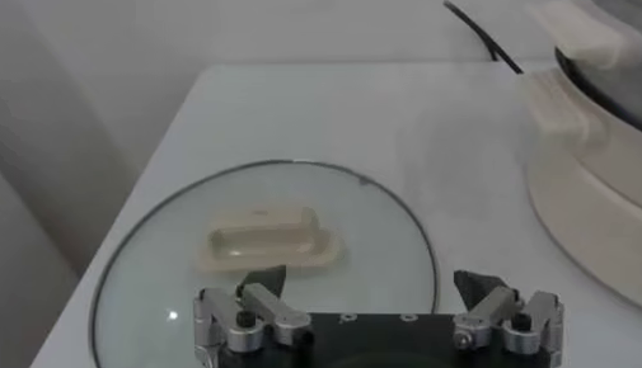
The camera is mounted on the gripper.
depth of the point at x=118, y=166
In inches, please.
30.7
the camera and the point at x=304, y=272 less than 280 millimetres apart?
nope
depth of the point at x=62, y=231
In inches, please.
35.4
